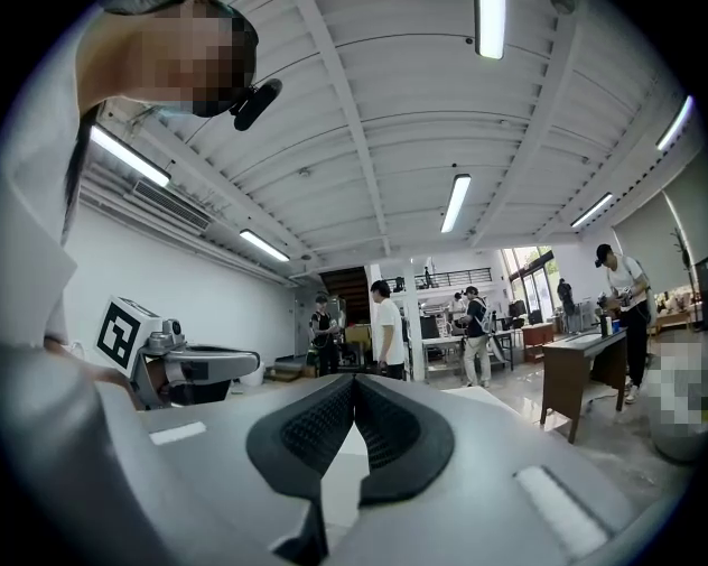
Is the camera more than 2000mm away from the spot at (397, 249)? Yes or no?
Yes.
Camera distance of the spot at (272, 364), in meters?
3.915m.
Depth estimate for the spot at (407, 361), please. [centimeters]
264.5cm.
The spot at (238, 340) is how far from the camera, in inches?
124.6in.
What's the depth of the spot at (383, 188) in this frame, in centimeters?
206.9cm.
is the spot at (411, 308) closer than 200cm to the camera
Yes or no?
No.
